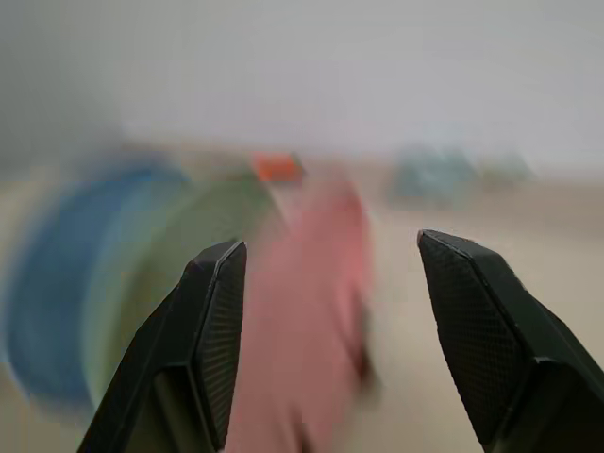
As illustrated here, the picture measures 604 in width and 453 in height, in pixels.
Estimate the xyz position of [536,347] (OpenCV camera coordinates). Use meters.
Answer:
(0.037, 0.019, 0.057)

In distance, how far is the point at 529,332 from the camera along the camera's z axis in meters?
0.06

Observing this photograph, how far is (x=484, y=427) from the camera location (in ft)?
0.22

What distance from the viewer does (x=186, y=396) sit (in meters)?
0.06

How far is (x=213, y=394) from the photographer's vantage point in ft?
0.22

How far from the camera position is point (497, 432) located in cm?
6.5

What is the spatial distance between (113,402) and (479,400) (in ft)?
0.21

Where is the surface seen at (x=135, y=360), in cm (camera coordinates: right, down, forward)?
(-2.6, 2.2, 6.0)

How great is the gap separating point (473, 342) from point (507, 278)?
0.56 inches

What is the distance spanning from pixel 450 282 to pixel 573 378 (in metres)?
0.03

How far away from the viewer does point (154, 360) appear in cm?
5.8

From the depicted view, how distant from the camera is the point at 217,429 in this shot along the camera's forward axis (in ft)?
0.23

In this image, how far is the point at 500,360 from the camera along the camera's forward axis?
0.06 metres

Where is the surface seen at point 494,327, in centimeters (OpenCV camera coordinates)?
(3.5, 1.8, 6.5)

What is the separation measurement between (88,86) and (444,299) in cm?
94.8

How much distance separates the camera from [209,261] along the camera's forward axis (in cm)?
7.7

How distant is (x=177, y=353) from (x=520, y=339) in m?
0.06
